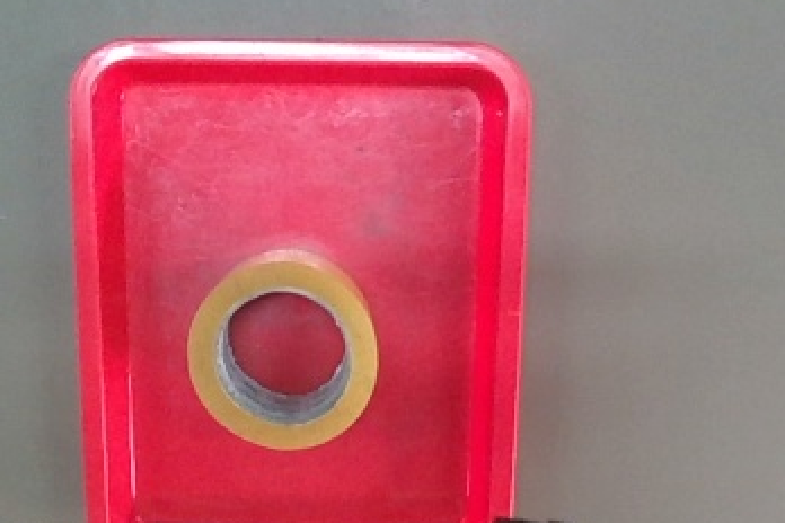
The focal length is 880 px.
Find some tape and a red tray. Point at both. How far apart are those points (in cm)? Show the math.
Tape: pixel (276, 420), depth ≈ 52.0 cm
Red tray: pixel (350, 174), depth ≈ 53.4 cm
Gap across the image ≈ 15.4 cm
Depth gap = 53.4 - 52.0 = 1.4 cm
Total distance = √(gap across the image² + depth gap²) = √(15.4² + 1.4²) = 15.5 cm
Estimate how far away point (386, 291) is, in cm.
54.7
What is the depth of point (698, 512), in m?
0.573
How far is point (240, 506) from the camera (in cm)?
57.0
